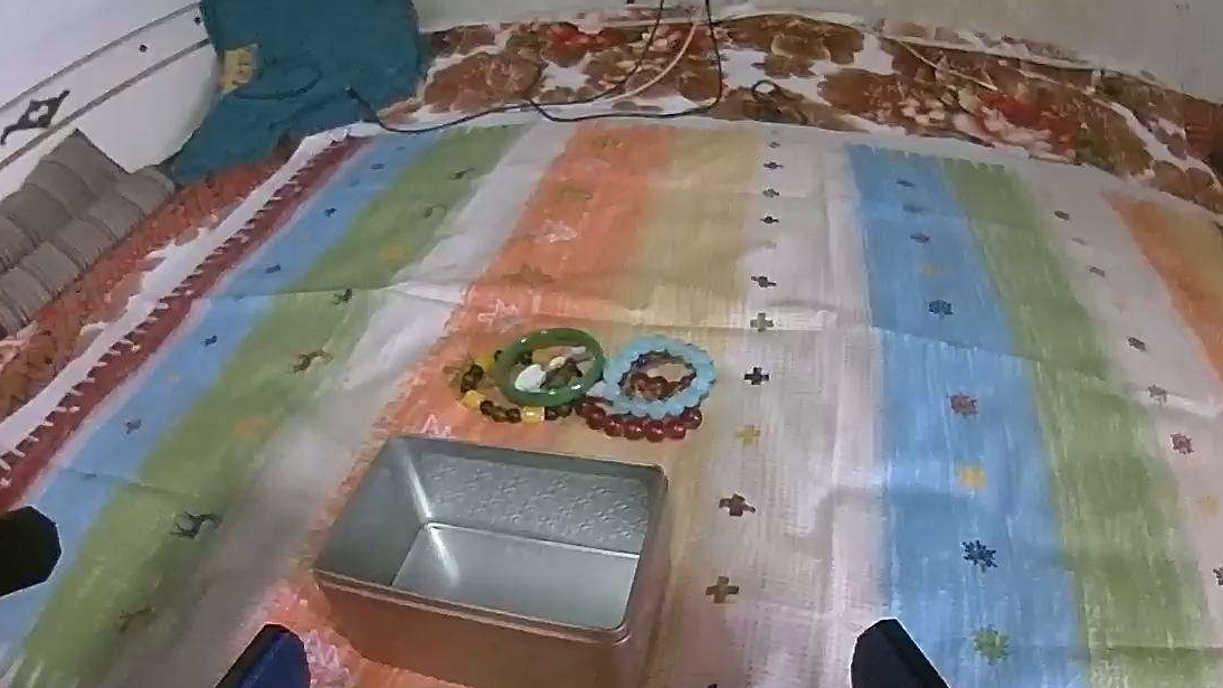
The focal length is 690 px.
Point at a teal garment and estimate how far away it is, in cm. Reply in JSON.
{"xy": [329, 27], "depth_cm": 94.6}
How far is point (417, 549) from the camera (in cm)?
35.6
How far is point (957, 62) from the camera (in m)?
0.794
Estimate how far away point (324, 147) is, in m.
0.833
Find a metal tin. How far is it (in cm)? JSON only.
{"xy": [515, 573], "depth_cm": 34.5}
